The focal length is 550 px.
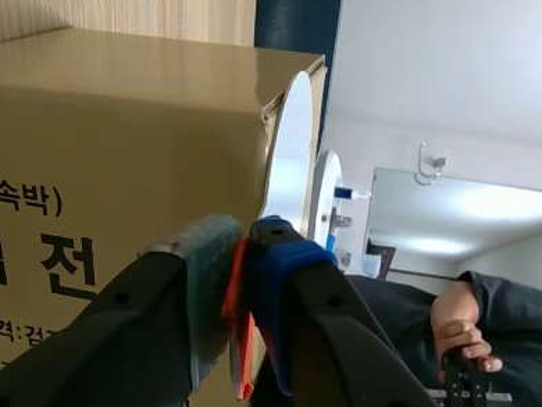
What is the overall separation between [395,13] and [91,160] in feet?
6.10

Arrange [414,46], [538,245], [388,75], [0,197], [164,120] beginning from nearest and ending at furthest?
[164,120]
[0,197]
[414,46]
[388,75]
[538,245]

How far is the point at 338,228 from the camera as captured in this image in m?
2.69

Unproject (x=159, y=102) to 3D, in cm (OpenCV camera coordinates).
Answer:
(-2.4, -2.2, 12.2)

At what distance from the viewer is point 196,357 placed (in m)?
0.10

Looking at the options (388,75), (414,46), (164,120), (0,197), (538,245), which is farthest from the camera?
(538,245)

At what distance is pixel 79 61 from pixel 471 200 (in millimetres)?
2863

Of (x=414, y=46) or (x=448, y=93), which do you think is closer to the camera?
(x=414, y=46)

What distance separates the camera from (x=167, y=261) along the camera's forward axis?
0.294ft

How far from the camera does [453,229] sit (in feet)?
10.29

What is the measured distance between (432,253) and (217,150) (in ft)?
10.83

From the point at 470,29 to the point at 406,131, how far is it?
3.182ft

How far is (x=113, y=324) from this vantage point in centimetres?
7.3

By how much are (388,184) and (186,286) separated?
2.84m

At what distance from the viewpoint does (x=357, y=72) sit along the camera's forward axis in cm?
229.2

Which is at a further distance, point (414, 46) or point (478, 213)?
point (478, 213)

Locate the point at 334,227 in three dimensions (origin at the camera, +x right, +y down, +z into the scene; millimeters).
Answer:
(312, 117, 2667)

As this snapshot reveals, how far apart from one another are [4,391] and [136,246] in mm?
76

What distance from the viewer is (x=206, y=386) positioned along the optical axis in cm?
15.5

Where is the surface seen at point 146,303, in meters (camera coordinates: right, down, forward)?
(-0.018, 0.014, 0.079)

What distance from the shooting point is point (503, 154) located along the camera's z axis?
266.3 centimetres

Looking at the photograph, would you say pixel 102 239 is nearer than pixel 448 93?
Yes

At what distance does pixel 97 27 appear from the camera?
0.799 feet
